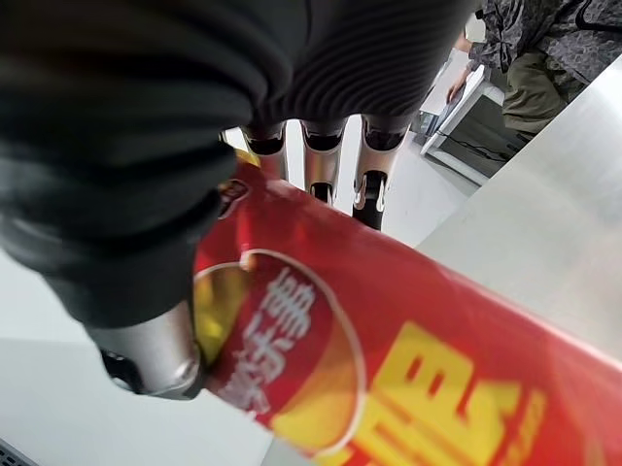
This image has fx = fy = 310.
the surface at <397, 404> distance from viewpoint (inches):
2.9
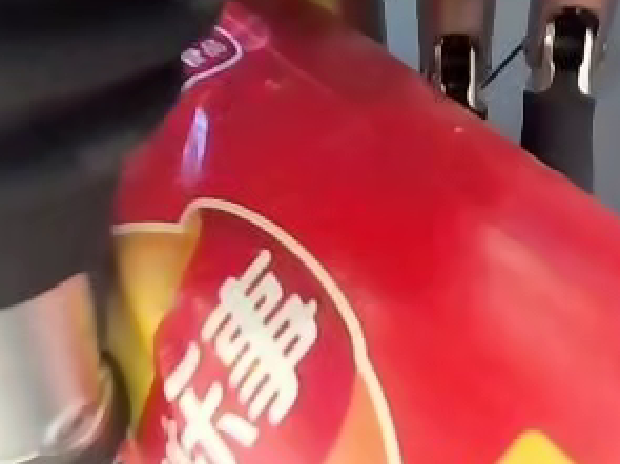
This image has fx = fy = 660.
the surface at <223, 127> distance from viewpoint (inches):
3.7
